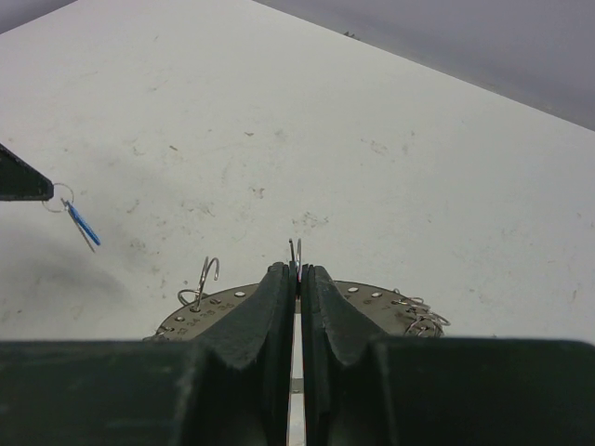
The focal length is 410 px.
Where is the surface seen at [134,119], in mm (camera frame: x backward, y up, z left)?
(-513, 131, 206)

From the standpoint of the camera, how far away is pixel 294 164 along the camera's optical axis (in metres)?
0.472

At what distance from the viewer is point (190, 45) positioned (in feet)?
2.038

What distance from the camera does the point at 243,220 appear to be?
420mm

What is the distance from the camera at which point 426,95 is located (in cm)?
56.3

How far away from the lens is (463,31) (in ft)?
1.919

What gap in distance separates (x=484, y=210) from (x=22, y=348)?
464mm

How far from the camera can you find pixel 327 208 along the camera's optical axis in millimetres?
433

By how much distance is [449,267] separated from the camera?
392mm

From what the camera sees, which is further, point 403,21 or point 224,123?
point 403,21

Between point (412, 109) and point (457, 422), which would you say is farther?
point (412, 109)

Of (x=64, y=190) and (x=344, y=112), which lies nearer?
(x=64, y=190)

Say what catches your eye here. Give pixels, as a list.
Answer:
- flat grey keyring (370, 302)
- open wire ring (208, 271)

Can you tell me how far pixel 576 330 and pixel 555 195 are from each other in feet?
0.551

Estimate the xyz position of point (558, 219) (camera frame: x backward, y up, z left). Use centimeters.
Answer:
(-43.1, 0.4, -28.5)

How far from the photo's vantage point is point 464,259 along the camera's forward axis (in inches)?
15.64

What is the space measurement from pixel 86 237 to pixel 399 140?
1.212 feet

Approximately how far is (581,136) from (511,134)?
96 mm
